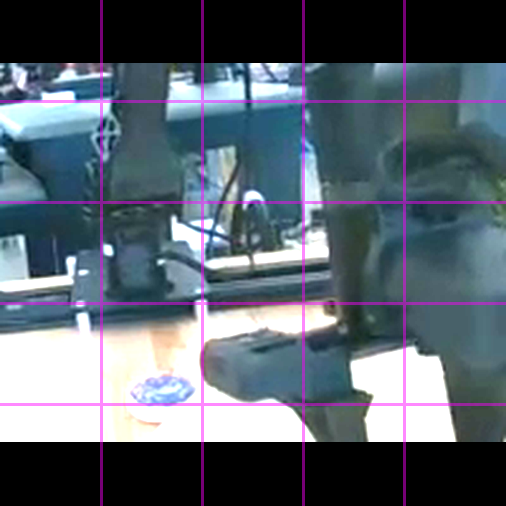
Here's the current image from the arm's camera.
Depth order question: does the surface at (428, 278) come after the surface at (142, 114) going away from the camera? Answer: No
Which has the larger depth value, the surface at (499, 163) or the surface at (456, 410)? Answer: surface at (456, 410)
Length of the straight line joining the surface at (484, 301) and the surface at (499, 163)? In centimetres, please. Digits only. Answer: 5
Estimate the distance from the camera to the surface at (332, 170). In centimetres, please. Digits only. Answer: 37
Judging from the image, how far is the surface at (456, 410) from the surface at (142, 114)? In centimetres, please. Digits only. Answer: 37
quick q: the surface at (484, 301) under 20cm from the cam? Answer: No
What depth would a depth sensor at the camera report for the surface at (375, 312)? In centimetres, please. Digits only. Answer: 36
